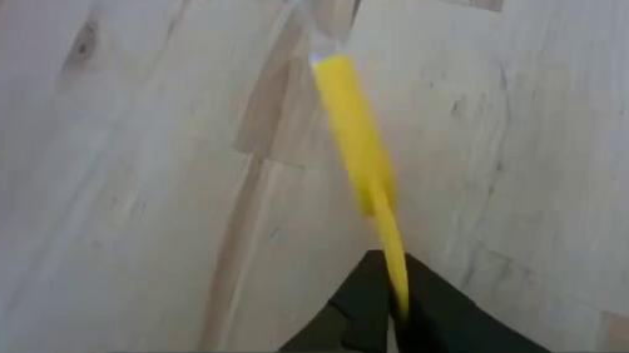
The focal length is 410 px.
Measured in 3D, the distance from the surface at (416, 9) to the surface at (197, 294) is 12.5 cm.
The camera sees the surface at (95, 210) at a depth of 14.3 cm.
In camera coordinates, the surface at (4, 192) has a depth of 14.9 cm.
